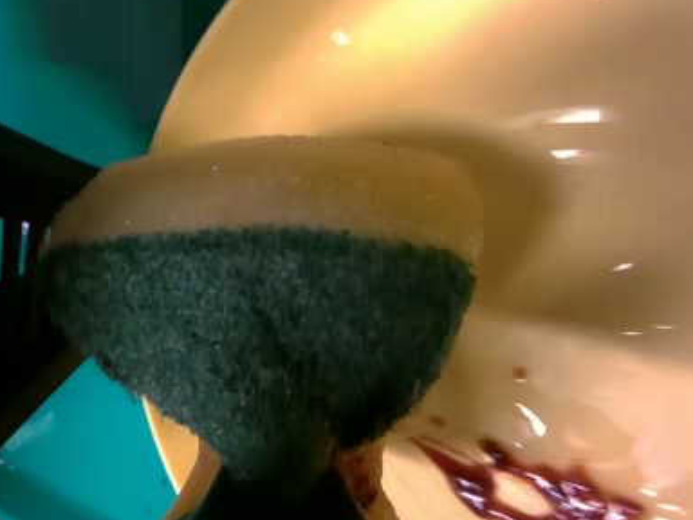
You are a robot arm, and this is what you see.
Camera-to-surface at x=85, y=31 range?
about 15.5cm
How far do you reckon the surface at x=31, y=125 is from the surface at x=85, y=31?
about 3.8cm
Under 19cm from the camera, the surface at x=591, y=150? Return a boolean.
true
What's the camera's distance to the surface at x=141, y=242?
about 7.7cm
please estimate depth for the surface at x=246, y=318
about 7.5cm
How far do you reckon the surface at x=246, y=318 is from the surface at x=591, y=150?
about 7.3cm
